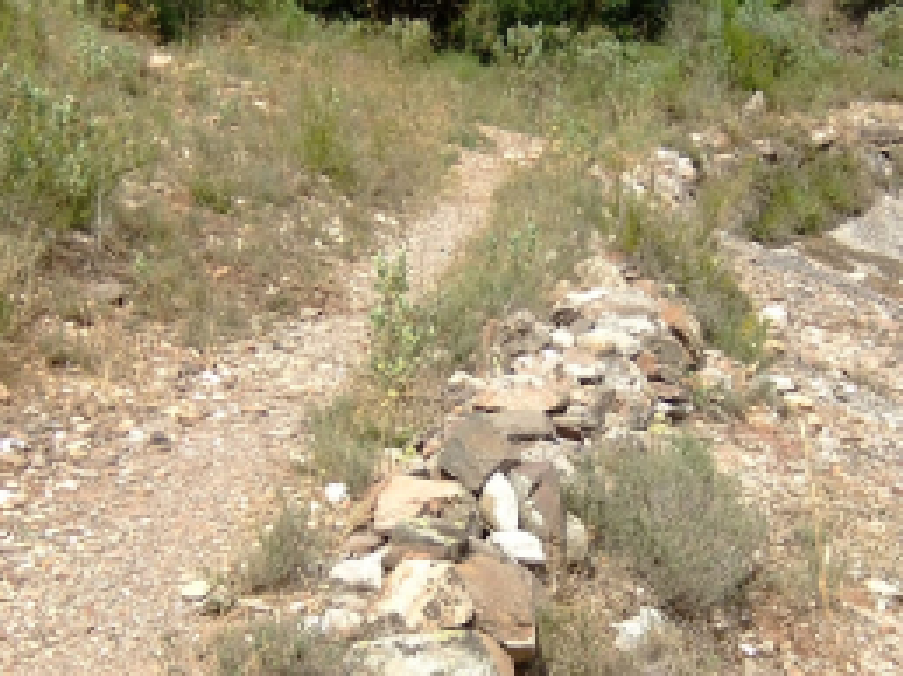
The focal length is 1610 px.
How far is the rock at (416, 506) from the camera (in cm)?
485.2
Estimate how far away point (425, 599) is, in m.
4.312
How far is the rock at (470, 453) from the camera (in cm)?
518.8
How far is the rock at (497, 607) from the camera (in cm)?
445.7
